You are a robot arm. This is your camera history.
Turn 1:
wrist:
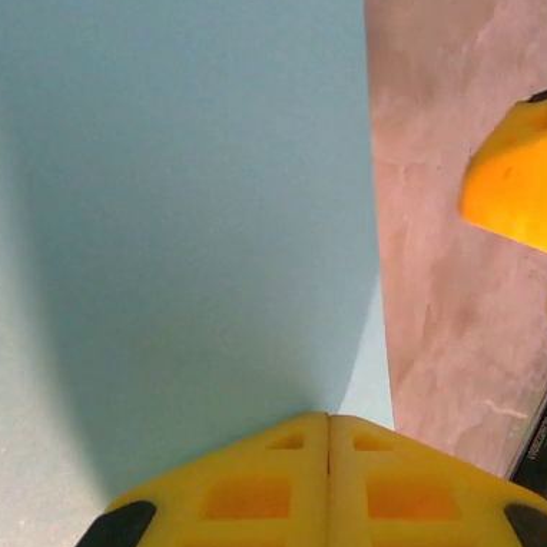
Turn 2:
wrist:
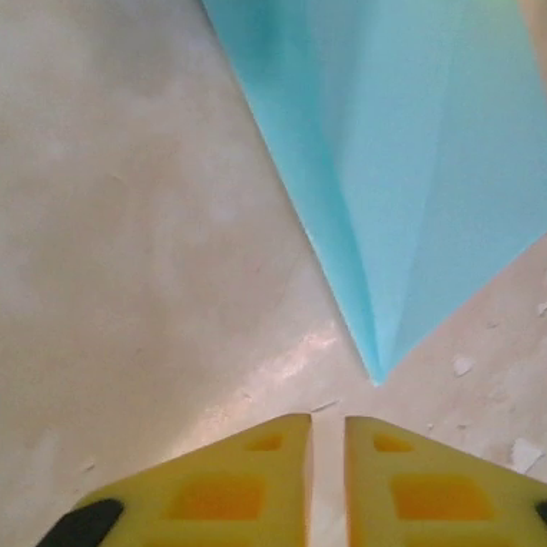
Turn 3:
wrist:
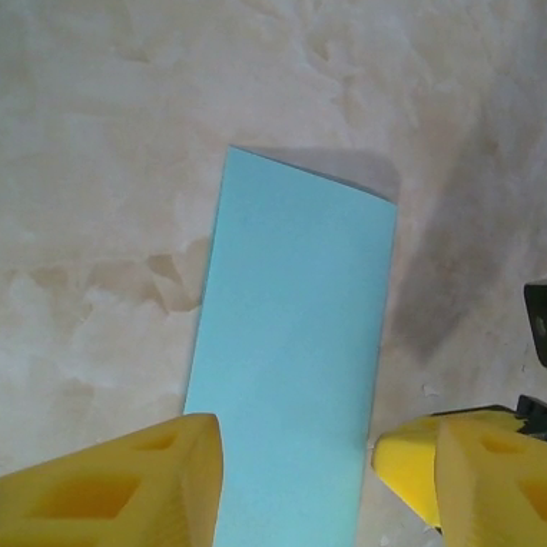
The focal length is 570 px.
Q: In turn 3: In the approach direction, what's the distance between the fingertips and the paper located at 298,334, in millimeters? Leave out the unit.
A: 126
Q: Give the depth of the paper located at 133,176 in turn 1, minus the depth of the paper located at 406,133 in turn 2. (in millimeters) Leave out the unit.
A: -40
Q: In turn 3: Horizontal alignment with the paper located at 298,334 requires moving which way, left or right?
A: left
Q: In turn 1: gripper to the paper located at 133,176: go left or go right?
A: left
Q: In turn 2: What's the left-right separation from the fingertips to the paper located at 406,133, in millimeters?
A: 19 right
